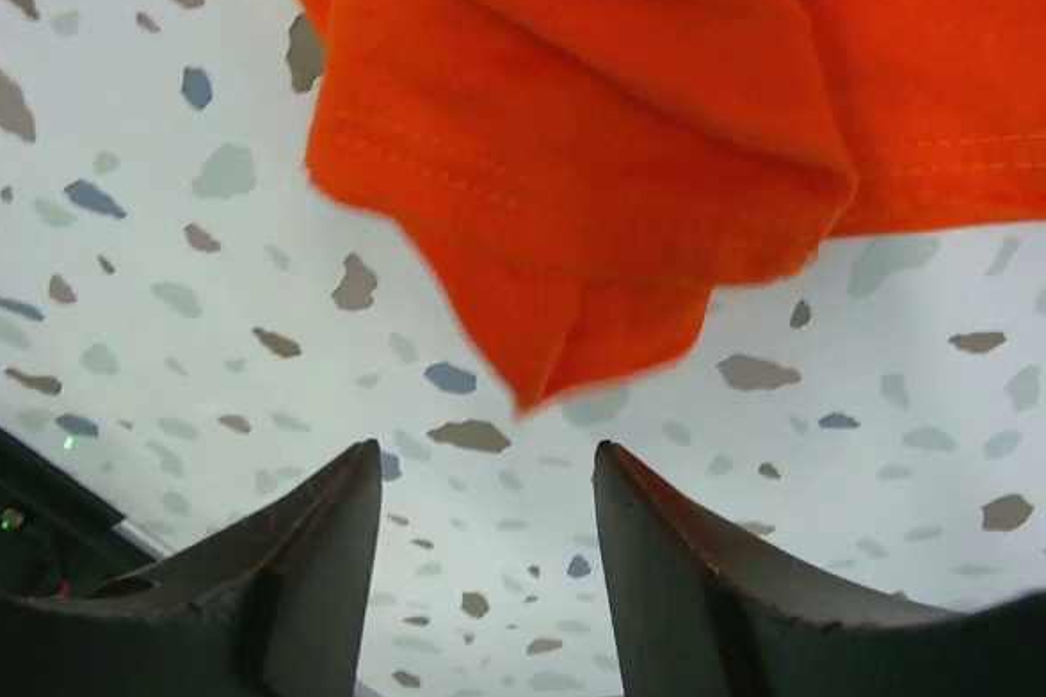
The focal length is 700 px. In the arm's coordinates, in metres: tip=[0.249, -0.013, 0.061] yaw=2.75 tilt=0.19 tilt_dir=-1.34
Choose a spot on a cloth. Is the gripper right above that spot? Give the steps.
Cloth: at (609, 128)
Where the gripper would land: (508, 303)
Offset right in the image ≈ 0.020 m
Offset up in the image ≈ 0.061 m
Image right, in the arm's axes = (cos(yaw), sin(yaw)) = (cos(2.75), sin(2.75)) = (-0.924, 0.382)
Image up, in the arm's axes = (-sin(yaw), cos(yaw)) = (-0.382, -0.924)
Move = offset right × image right + offset up × image up = 0.020 × (-0.924, 0.382) + 0.061 × (-0.382, -0.924) = (-0.042, -0.049) m
New position = tip + move = (0.249, -0.013) + (-0.042, -0.049) = (0.207, -0.062) m
Distance to move = √((-0.042)² + (-0.049)²) = 0.065 m
Lined up (within 0.02 m)? 0.065 ≥ 0.02, so no
